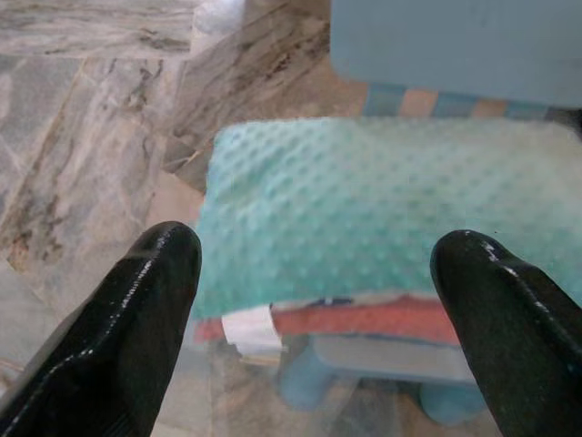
**Are the camera and pixel (x=127, y=218) separated by more than 40 centimetres? True or false?**
True.

**whether pixel (x=317, y=111) is farther from the viewer than pixel (x=437, y=159)
True or false?**
True.

**How far does pixel (x=29, y=228) lie from the point of view of this shot in cm?**
Approx. 84.2 centimetres.

